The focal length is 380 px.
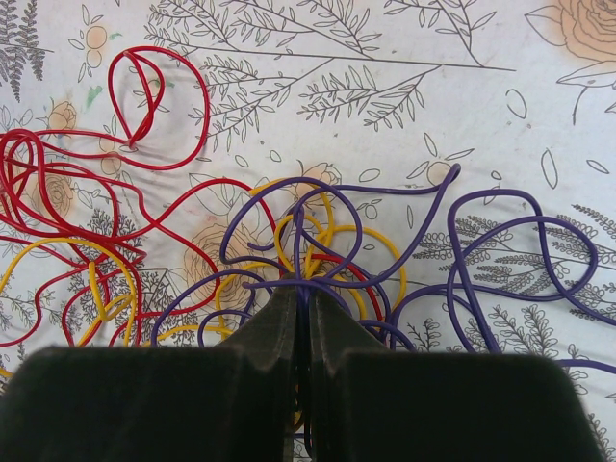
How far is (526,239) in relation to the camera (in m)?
0.13

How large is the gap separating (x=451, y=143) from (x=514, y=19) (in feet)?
0.15

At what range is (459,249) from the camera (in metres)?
0.14

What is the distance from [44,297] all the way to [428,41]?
223 millimetres

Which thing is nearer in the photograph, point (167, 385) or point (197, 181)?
point (167, 385)

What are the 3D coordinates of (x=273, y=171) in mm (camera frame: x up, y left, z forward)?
(26, 14, 156)

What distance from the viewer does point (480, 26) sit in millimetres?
129

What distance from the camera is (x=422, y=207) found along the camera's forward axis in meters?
0.14

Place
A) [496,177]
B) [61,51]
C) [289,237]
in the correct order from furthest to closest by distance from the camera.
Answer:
[61,51] > [289,237] > [496,177]

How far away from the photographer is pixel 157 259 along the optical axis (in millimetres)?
177

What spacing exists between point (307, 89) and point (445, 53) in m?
0.05

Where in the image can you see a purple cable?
(500, 192)

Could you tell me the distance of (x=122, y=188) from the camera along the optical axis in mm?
181

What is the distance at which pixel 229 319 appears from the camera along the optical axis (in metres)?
0.17

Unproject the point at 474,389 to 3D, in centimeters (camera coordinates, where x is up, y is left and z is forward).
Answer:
(-1.3, -1.4, 3.2)

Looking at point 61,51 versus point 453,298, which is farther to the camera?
point 61,51

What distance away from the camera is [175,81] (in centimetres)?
16.8

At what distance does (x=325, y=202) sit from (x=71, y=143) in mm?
137
